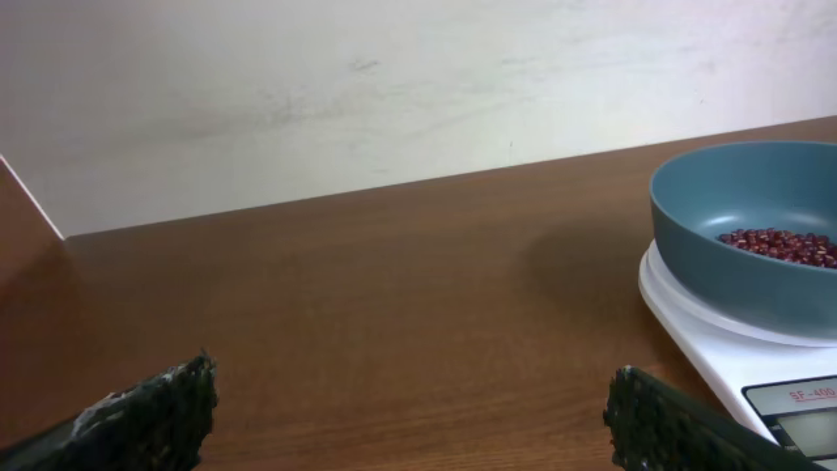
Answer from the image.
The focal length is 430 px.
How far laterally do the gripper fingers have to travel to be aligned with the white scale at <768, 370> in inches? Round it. It's 8 inches right.
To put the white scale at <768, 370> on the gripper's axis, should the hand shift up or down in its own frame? Move down.
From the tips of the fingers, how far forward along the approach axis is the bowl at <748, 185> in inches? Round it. 10 inches forward.
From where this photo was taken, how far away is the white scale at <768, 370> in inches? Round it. The depth is 10 inches.
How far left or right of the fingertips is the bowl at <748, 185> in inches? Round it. Around 10 inches right.
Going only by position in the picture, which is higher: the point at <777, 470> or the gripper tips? The gripper tips are higher in the picture.
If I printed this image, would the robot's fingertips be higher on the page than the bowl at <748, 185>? No.
